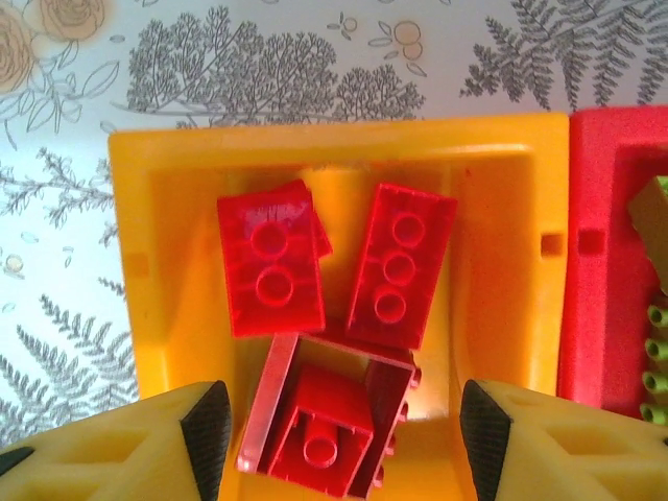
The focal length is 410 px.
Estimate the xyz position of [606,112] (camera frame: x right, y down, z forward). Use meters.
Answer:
(0.069, -0.036, 0.103)

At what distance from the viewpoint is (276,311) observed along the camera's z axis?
139 millimetres

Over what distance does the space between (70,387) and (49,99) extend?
5.27 inches

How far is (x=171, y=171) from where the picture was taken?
0.342ft

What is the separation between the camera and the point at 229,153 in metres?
0.104

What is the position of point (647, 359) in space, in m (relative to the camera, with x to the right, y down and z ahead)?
(0.147, 0.051, 0.191)

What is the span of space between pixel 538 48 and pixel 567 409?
0.161 meters

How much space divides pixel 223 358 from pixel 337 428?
0.174 feet

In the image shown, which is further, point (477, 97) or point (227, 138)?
point (477, 97)

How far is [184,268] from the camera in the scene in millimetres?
124

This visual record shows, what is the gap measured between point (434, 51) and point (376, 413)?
15.7 centimetres

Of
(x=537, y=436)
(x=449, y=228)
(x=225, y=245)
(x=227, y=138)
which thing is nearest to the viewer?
(x=537, y=436)

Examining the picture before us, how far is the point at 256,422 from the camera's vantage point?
0.527 ft

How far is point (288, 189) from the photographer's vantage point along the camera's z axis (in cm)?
15.2

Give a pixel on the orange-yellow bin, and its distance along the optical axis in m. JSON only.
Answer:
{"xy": [334, 137], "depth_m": 0.103}

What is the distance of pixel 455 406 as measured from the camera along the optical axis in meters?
0.190

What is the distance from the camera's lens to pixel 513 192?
11.8cm

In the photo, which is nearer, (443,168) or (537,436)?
(537,436)
